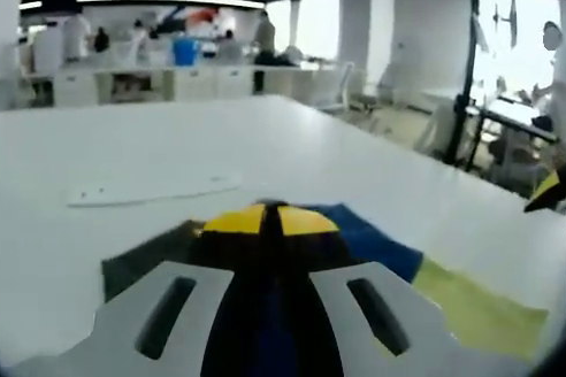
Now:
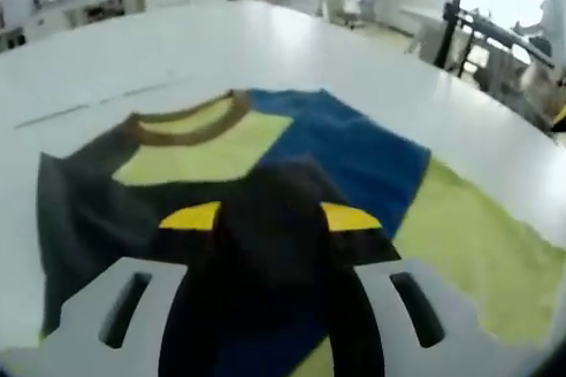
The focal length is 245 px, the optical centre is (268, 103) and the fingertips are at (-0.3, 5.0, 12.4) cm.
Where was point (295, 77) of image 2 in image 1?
[316, 186]
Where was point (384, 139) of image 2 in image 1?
[385, 247]
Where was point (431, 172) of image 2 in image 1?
[423, 272]
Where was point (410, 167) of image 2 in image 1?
[404, 269]
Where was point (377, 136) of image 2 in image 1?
[380, 244]
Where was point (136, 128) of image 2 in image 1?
[188, 236]
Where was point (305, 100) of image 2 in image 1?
[328, 214]
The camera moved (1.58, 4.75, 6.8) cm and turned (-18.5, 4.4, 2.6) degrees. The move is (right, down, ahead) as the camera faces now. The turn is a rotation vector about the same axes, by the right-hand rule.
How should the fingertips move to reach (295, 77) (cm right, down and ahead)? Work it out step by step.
Match in image 1: (316, 186)
Lens distortion: too large to triangulate
Estimated depth ≈ 33.7 cm
Right of the camera = (x − centre x) × depth / focal length = (295 − 268) × 33.7 / 245 = 3.7 cm
Down from the camera = (y − centre y) × depth / focal length = (77 − 103) × 33.7 / 245 = -3.6 cm
From the fingertips = (right, down, depth) − fingertips = (3.7, -3.6, 33.7) − (-0.3, 5.0, 12.4) = (4.0, -8.6, 21.3) cm
Between the fingers? no
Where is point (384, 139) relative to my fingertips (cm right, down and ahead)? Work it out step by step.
Match in image 1: (385, 247)
Lens distortion: too large to triangulate
Estimated depth ≈ 21.2 cm
Right of the camera ≈ 11.1 cm
Down from the camera ≈ 3.5 cm
From the fingertips = (right, down, depth) − fingertips = (11.1, 3.5, 21.2) − (-0.3, 5.0, 12.4) = (11.4, -1.5, 8.8) cm
Between the fingers? no
